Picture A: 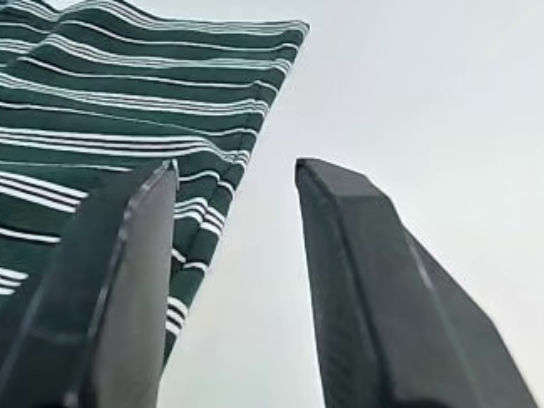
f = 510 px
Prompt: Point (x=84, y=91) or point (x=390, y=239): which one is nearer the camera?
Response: point (x=390, y=239)

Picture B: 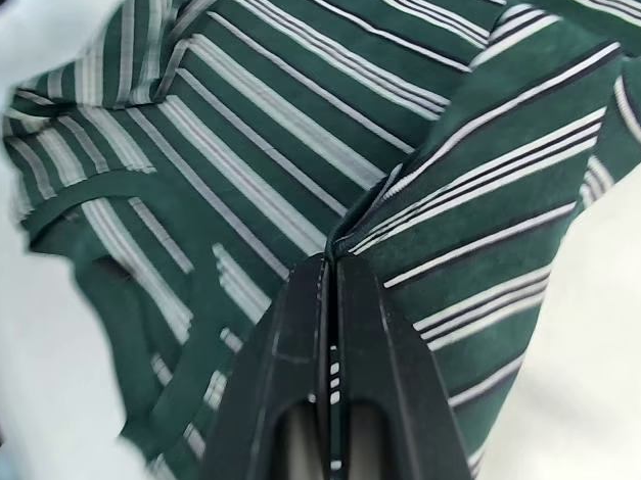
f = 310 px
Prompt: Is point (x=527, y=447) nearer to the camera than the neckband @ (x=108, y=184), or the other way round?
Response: point (x=527, y=447)

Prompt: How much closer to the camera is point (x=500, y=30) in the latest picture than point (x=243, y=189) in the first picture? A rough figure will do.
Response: 9 centimeters

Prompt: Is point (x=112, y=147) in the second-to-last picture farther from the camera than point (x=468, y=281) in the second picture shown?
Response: yes

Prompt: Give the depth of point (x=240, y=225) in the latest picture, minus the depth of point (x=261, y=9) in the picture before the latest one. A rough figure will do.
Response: -16 centimeters

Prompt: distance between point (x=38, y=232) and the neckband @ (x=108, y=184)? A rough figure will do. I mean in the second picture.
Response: 6 centimeters

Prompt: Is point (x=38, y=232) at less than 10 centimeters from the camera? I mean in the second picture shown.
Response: no

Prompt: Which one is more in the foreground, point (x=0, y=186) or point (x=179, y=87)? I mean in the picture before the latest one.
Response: point (x=0, y=186)

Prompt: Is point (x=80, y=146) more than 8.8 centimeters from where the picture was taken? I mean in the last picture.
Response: yes

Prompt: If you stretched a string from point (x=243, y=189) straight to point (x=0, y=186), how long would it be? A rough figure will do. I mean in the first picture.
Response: 10 centimeters

